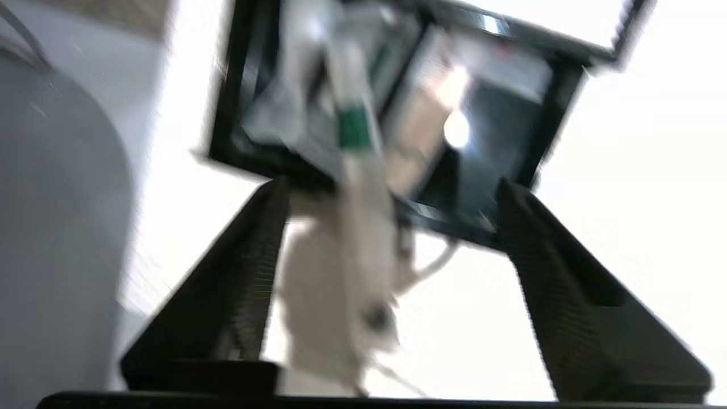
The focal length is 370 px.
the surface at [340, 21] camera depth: 226mm
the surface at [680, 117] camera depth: 246mm
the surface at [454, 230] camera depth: 256mm
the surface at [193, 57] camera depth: 266mm
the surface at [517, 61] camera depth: 223mm
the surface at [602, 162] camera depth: 257mm
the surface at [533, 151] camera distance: 237mm
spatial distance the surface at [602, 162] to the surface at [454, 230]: 114mm
